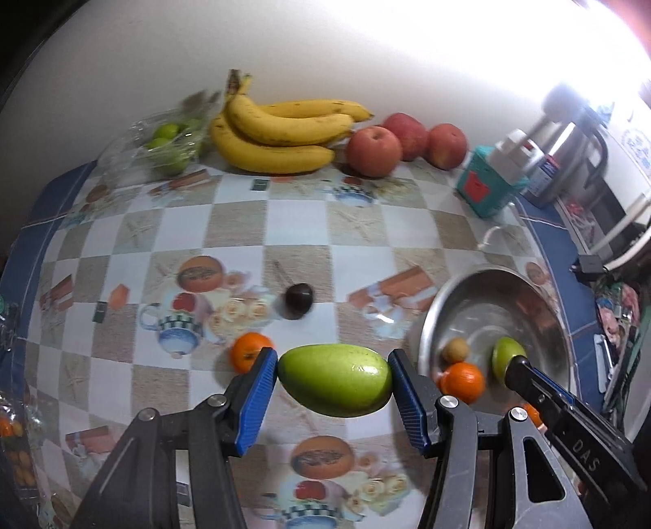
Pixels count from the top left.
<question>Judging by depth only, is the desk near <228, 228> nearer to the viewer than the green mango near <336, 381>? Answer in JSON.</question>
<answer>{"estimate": false}</answer>
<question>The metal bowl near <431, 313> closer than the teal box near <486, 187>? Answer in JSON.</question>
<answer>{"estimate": true}</answer>
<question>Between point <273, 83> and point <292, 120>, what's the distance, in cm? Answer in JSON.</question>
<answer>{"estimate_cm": 12.0}</answer>
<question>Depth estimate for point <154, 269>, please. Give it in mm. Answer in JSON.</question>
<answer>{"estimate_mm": 219}</answer>
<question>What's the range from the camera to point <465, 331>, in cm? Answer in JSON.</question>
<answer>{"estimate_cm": 23.2}</answer>
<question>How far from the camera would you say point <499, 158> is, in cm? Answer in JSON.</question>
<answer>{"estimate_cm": 22.3}</answer>
